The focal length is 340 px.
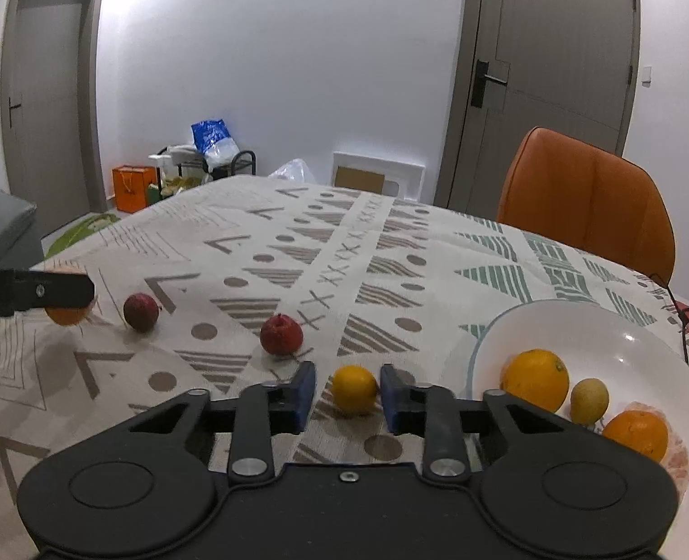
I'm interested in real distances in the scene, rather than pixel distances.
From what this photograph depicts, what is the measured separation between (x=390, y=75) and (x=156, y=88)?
158.8 centimetres

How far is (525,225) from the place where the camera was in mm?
569

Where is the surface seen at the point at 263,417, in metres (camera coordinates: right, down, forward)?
(-0.020, 0.033, 0.076)

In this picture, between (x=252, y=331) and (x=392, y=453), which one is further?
(x=252, y=331)

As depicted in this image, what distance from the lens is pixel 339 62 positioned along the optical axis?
4.719 ft

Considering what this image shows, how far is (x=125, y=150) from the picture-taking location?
210.0 centimetres

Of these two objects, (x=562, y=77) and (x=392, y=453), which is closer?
(x=392, y=453)

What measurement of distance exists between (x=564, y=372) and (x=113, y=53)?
303.2 centimetres

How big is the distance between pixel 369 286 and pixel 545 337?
0.448 feet

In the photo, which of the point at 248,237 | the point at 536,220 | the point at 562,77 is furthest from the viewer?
the point at 562,77

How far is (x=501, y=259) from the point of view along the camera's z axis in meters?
0.328

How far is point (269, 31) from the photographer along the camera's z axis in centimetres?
143.2

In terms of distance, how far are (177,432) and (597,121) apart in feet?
6.051

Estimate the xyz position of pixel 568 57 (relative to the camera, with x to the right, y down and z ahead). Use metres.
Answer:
(1.042, -1.058, 1.056)

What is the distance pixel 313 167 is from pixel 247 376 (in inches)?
67.43

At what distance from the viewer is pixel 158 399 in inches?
6.25

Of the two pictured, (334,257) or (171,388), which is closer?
(171,388)

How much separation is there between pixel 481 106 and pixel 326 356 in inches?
61.79

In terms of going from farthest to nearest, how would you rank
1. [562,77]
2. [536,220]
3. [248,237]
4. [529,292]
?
[562,77] > [536,220] > [248,237] > [529,292]

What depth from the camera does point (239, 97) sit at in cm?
167.4

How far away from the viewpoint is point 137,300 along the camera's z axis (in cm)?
19.6

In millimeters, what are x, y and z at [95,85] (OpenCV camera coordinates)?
(-1881, -1483, 1704)

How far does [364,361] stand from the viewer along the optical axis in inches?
7.84
